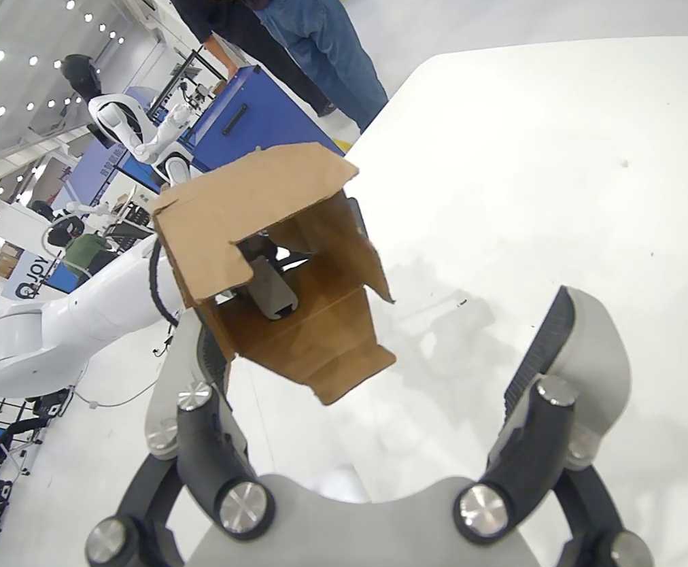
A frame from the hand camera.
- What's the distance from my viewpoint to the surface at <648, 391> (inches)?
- Approximately 8.5 in.
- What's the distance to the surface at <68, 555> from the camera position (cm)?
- Approximately 225.8 cm.
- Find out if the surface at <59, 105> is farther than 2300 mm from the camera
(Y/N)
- Y.
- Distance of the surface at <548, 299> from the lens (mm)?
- Approximately 293 mm.
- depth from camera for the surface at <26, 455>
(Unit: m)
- Approximately 3.924 m.
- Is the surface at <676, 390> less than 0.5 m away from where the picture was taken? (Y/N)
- Y.
